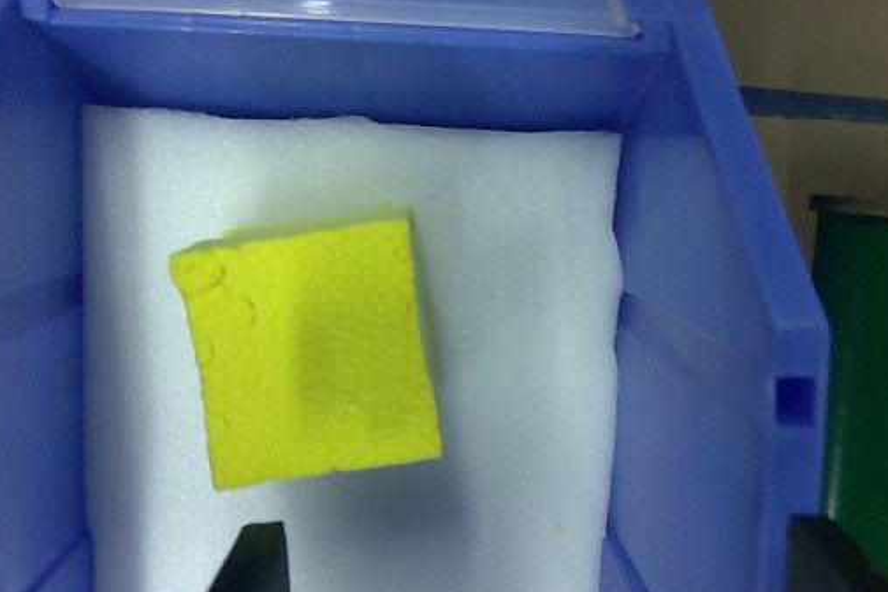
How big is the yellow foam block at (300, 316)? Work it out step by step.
Physical span ~ 6.1 cm
Endpoints: (288, 230), (323, 471)
Span in the image = sqrt((323 - 288)**2 + (471 - 230)**2) = 244 px
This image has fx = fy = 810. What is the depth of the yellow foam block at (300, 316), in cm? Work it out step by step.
Depth = focal length * physical span / span in the image = 810 * 6.1 / 244 = 20.2 cm
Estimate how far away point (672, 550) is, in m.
0.215
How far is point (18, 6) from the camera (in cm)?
21.5
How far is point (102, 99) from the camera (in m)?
0.251
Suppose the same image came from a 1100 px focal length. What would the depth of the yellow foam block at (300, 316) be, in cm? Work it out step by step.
Depth = focal length * physical span / span in the image = 1100 * 6.1 / 244 = 27.5 cm
